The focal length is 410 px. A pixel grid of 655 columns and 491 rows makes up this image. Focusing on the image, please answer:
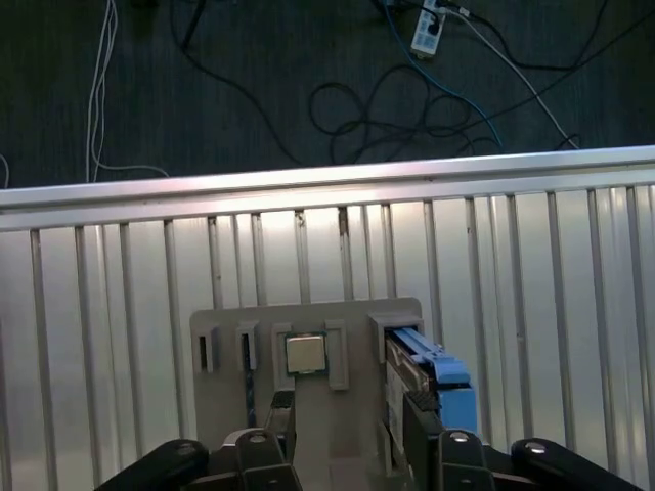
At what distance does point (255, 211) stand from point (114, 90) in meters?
1.090

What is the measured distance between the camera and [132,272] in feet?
1.200

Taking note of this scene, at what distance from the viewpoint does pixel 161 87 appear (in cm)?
119.6

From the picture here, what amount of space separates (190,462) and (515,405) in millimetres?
358

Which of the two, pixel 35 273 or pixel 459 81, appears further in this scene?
pixel 459 81

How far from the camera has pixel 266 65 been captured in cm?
120.9

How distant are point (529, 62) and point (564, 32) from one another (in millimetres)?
153

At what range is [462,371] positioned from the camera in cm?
21.0

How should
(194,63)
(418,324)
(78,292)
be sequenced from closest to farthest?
(418,324)
(78,292)
(194,63)

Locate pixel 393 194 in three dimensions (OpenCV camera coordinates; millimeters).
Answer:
(63, -53, 377)

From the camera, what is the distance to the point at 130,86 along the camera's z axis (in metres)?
1.194

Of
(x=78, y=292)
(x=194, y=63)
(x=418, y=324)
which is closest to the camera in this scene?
(x=418, y=324)

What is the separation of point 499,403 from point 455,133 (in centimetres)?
101.8

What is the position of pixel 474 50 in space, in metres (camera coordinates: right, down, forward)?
(0.459, -0.621, 1.242)

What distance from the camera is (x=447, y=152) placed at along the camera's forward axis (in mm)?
1229

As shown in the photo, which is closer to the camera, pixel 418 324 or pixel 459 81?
pixel 418 324

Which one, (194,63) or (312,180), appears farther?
(194,63)

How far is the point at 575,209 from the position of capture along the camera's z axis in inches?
15.10

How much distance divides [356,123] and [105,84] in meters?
0.755

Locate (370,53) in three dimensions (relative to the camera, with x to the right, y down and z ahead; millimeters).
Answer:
(137, -601, 1224)

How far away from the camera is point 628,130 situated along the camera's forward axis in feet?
4.137

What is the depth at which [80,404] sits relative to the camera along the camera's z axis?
0.361m

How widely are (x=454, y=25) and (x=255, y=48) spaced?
0.617 metres
